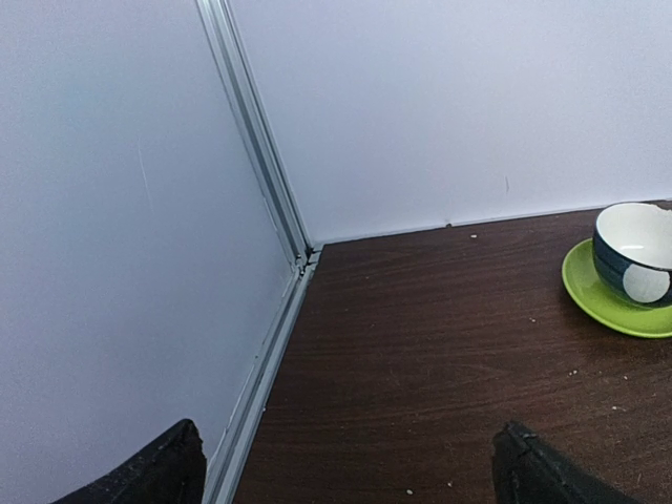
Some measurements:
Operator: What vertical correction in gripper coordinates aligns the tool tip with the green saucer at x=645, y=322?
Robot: Down by 5.4 cm.
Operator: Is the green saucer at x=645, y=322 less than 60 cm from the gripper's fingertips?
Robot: Yep.
